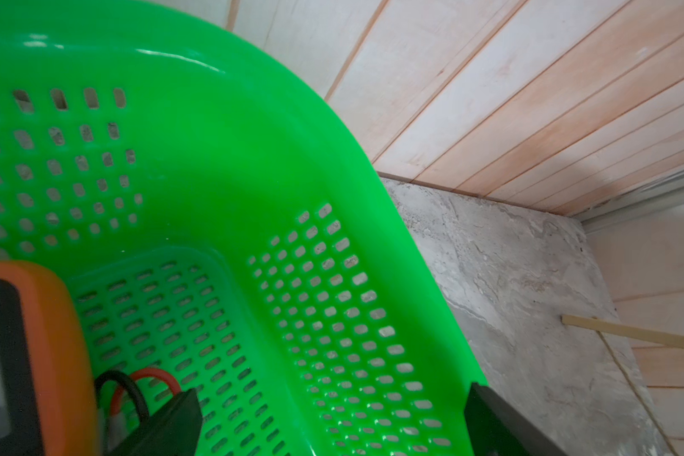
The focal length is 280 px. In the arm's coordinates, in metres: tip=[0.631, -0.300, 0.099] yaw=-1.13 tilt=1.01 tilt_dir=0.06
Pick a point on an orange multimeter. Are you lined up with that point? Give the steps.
Orange multimeter: at (14, 383)
Where the gripper would land if it went straight down: (265, 393)
Error right in the picture ≈ -0.085 m
Error up in the picture ≈ 0.005 m
Picture right, in the arm's axes = (cos(yaw), sin(yaw)) = (cos(-1.13), sin(-1.13)) = (0.427, -0.904)
Picture up, in the arm's axes = (-sin(yaw), cos(yaw)) = (0.904, 0.427)
Move = error right * picture right + error up * picture up = -0.085 * (0.427, -0.904) + 0.005 * (0.904, 0.427) = (-0.032, 0.079) m
New position = tip + move = (0.631, -0.300) + (-0.032, 0.079) = (0.599, -0.221) m
Length of the move = sqrt((-0.032)^2 + 0.079^2) = 0.085 m
Lined up (within 0.02 m)? 0.085 >= 0.02, so no
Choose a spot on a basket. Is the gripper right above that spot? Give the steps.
Basket: at (140, 159)
Where the gripper would land if it went straight down: (265, 393)
Error right in the picture ≈ -0.074 m
Error up in the picture ≈ 0.076 m
Picture right, in the arm's axes = (cos(yaw), sin(yaw)) = (cos(-1.13), sin(-1.13)) = (0.427, -0.904)
Picture up, in the arm's axes = (-sin(yaw), cos(yaw)) = (0.904, 0.427)
Move = error right * picture right + error up * picture up = -0.074 * (0.427, -0.904) + 0.076 * (0.904, 0.427) = (0.037, 0.099) m
New position = tip + move = (0.631, -0.300) + (0.037, 0.099) = (0.668, -0.201) m
Length of the move = sqrt(0.037^2 + 0.099^2) = 0.106 m
Lined up (within 0.02 m)? 0.106 >= 0.02, so no
